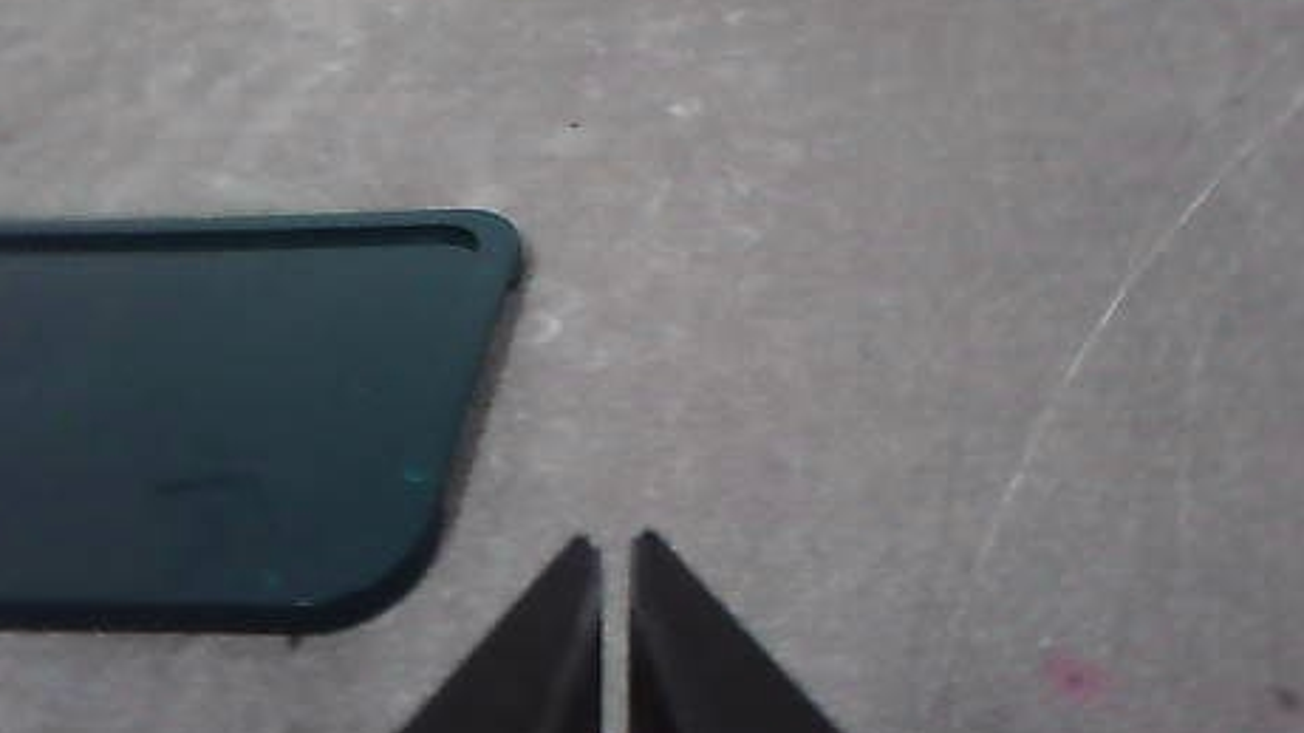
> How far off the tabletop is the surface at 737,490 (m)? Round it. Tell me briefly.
It's 0.00 m up.
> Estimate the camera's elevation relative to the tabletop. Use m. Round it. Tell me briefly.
The camera is at 0.21 m.
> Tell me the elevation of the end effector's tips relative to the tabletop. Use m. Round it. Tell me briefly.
The tips are 0.12 m up.
